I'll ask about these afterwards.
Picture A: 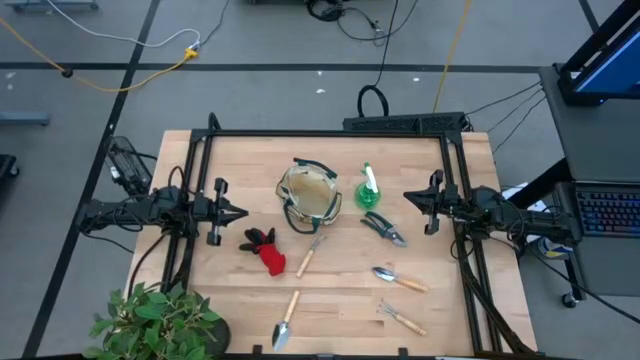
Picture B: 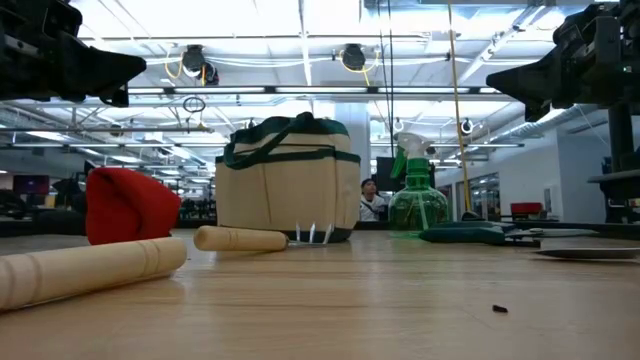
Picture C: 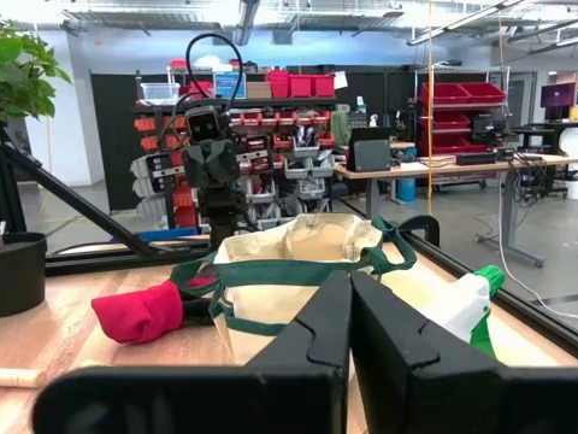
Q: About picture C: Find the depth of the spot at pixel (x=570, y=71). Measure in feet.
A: 16.9
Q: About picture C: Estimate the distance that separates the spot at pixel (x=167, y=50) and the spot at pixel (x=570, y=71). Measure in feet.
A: 17.7
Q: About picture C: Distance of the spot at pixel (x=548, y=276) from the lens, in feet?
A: 8.2
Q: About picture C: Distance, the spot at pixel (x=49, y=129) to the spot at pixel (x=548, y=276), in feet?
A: 17.2
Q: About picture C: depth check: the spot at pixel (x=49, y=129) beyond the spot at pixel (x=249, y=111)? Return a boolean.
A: true
